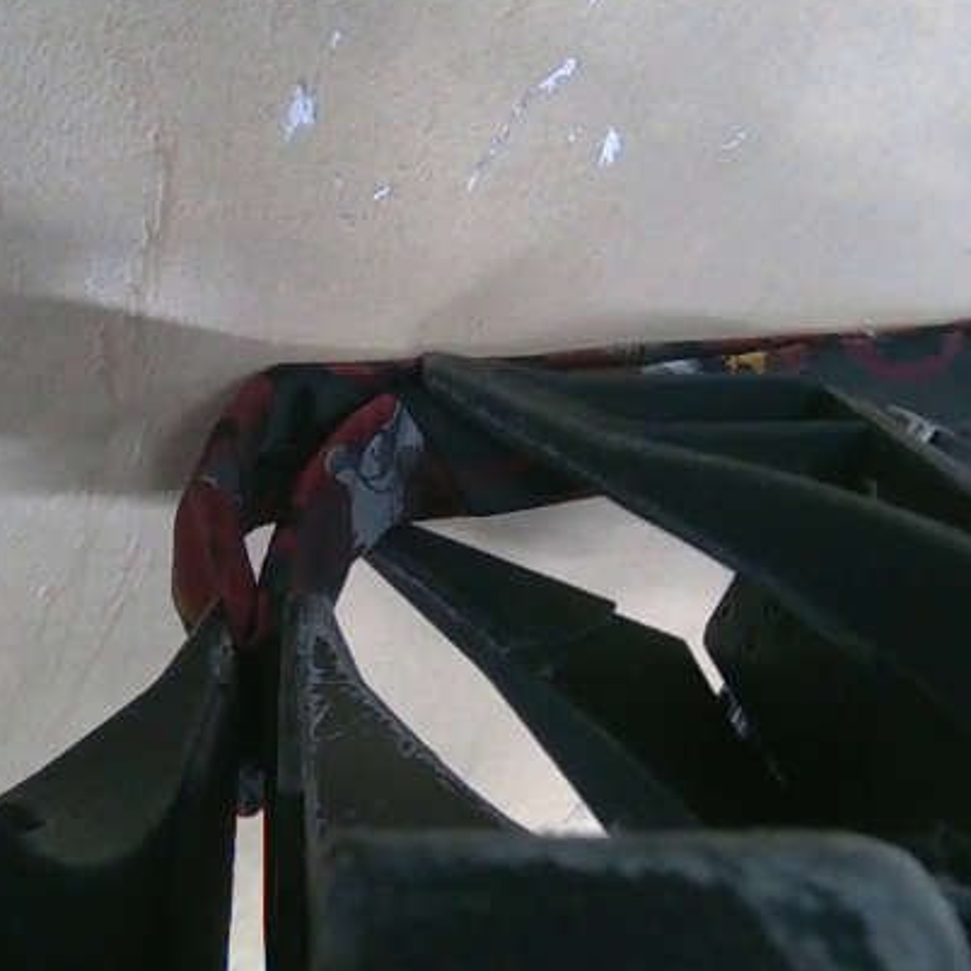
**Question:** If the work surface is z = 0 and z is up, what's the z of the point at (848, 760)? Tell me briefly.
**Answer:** Relative to the work surface, the height of the point at (848, 760) is 3.6 inches.

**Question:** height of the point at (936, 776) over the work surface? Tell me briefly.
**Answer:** Measured up from the work surface, the point at (936, 776) is at 4.1 inches.

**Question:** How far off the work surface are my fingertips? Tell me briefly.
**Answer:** The tool tip's height over the work surface is 1.9 inches.

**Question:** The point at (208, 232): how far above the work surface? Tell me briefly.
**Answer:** Relative to the work surface, the height of the point at (208, 232) is 0.0 inches.

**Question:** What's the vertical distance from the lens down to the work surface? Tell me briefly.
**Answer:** The camera is 5.9 inches above the work surface.

